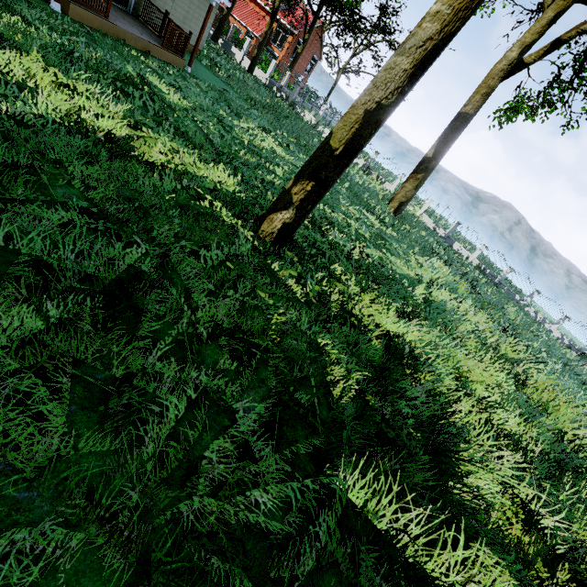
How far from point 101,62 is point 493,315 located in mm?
18797

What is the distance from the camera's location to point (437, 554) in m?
3.18

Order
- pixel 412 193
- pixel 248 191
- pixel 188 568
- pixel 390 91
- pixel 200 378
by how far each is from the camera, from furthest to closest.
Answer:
1. pixel 412 193
2. pixel 248 191
3. pixel 390 91
4. pixel 200 378
5. pixel 188 568

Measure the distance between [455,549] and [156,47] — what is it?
17149 mm

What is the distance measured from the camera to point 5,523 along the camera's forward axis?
1.83 meters

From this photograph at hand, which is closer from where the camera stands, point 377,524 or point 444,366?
point 377,524

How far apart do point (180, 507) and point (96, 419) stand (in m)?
1.00

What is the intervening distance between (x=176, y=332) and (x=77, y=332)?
945 millimetres

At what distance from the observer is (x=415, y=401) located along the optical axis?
16.5 feet

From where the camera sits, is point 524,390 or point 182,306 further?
point 524,390

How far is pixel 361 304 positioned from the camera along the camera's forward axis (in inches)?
279

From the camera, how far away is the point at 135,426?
8.52 ft

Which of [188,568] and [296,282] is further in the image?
[296,282]

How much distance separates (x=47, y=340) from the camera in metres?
2.54

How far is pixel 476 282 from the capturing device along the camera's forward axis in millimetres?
19281

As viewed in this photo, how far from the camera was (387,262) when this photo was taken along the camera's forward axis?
11008mm

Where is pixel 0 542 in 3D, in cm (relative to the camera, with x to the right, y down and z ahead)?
(-172, 146, 172)

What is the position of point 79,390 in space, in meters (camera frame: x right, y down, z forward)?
(-1.85, 0.84, 2.54)

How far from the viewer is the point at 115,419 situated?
8.19 ft

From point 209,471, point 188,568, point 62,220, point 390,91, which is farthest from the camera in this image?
point 390,91

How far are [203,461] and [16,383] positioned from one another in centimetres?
164

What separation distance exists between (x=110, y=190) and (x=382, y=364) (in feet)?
18.4

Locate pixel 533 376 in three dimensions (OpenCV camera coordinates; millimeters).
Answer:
(8248, 2855, 10094)
